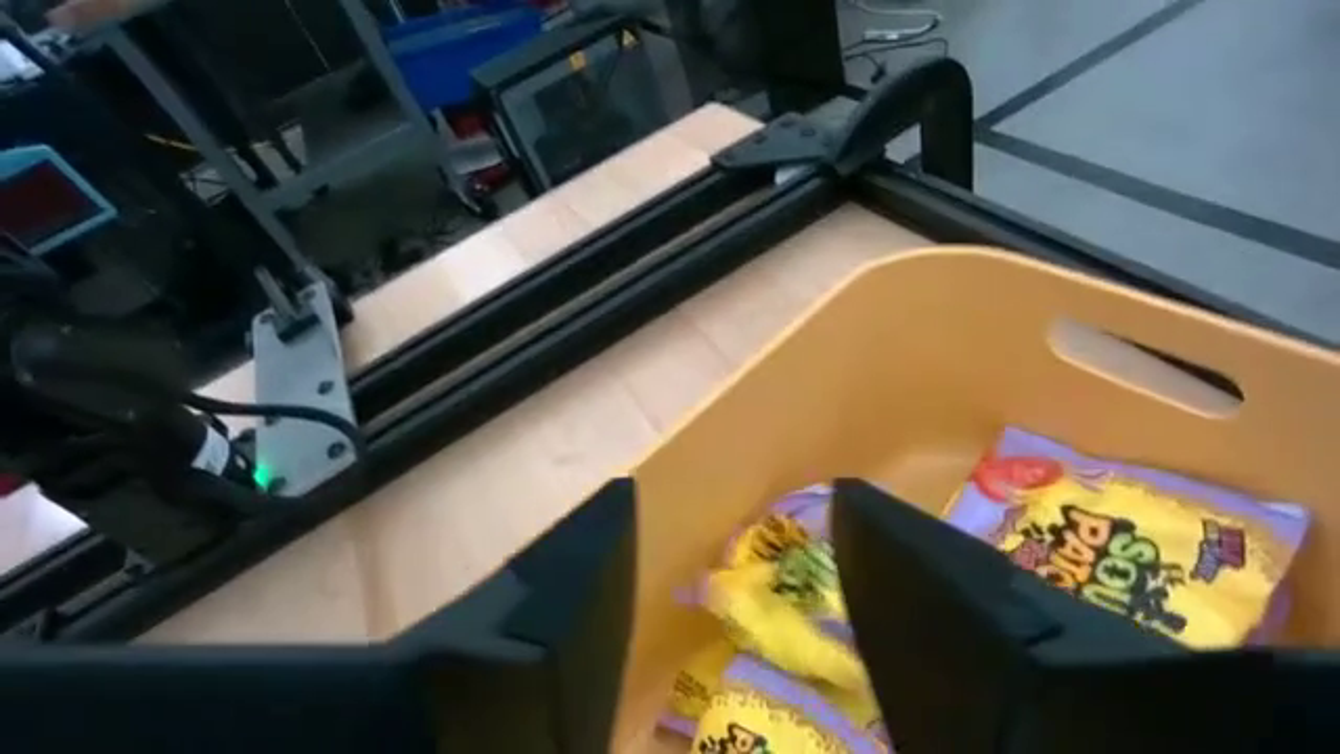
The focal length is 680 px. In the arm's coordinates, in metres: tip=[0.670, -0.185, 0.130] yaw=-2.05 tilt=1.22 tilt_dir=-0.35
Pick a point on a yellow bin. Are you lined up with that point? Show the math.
Yellow bin: pixel (966, 342)
Where the gripper would land if lowered vertically: (831, 704)
Offset right in the image ≈ 0.061 m
Offset up in the image ≈ 0.096 m
Image right, in the arm's axes = (cos(yaw), sin(yaw)) = (cos(-2.05), sin(-2.05)) = (-0.461, -0.887)
Image up, in the arm's axes = (-sin(yaw), cos(yaw)) = (0.887, -0.461)
Move = offset right × image right + offset up × image up = 0.061 × (-0.461, -0.887) + 0.096 × (0.887, -0.461) = (0.057, -0.098) m
New position = tip + move = (0.670, -0.185) + (0.057, -0.098) = (0.727, -0.283) m
Distance to move = √(0.057² + (-0.098)²) = 0.113 m
Lined up (within 0.02 m)? 0.113 ≥ 0.02, so no
